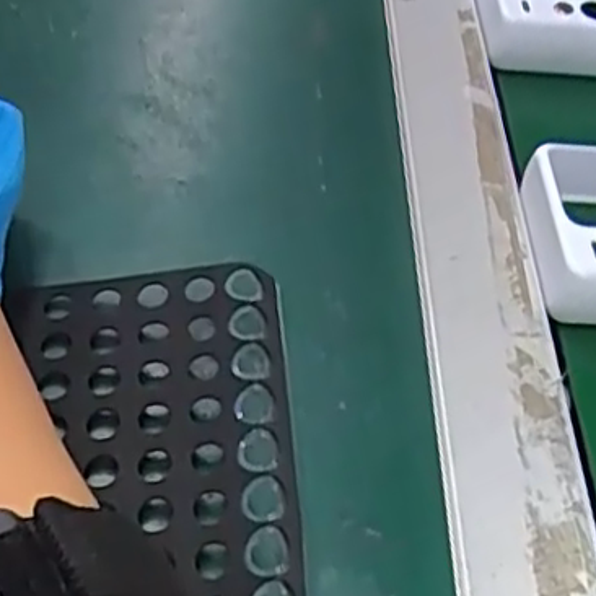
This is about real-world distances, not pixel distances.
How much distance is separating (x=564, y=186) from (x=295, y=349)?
11.9 cm

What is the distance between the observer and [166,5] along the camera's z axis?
1.271 ft

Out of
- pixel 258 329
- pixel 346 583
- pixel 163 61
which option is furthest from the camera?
pixel 163 61

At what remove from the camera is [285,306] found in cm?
29.9

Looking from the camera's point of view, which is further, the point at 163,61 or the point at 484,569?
the point at 163,61

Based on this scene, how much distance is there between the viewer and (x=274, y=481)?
0.805 feet

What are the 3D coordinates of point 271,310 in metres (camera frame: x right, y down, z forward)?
(-0.008, 0.004, 0.281)

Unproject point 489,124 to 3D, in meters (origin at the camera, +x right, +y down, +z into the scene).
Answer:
(0.072, -0.066, 0.353)

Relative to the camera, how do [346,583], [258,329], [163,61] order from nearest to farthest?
[346,583]
[258,329]
[163,61]

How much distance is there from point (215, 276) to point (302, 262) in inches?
1.47

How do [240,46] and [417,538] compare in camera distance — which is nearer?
[417,538]

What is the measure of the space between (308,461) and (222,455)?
0.082 feet

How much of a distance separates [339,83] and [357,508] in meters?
0.18

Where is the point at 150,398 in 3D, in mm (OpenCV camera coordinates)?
(-41, 28, 264)

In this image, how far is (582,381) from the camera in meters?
0.30

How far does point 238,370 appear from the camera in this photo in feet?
0.87

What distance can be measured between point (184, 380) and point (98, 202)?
0.09 meters

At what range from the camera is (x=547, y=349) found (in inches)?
11.62

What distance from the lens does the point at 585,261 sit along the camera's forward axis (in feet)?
0.96

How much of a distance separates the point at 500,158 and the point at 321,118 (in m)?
0.07

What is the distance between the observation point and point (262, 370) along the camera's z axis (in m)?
0.27

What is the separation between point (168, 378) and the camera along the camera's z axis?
0.877 ft

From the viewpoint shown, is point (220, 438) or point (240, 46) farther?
point (240, 46)
